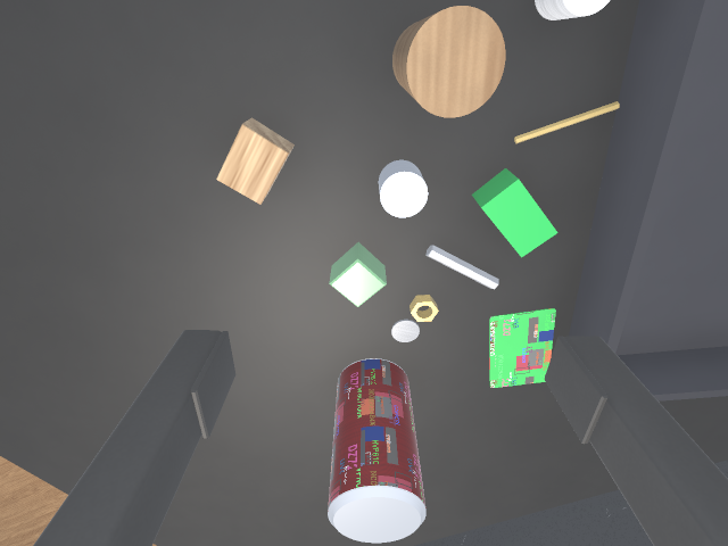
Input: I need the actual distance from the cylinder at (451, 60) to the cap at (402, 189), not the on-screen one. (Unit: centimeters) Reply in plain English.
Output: The cylinder at (451, 60) and the cap at (402, 189) sit about 9.1 centimeters from each other.
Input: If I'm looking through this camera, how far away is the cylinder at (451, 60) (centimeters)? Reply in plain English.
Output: The camera sees the cylinder at (451, 60) at a depth of 14.7 centimeters.
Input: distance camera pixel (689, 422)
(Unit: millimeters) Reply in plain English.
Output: Pixel (689, 422) sits 386 millimeters from the camera.
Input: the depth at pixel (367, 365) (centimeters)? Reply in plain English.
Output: Pixel (367, 365) sits 32.7 centimeters from the camera.
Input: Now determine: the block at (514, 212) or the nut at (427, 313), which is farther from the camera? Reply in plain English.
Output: Between the block at (514, 212) and the nut at (427, 313), the greater distance from the camera belongs to the nut.
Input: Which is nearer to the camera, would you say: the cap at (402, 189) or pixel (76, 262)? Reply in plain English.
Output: The nearer to the camera, of the cap at (402, 189) and pixel (76, 262), is the cap at (402, 189).
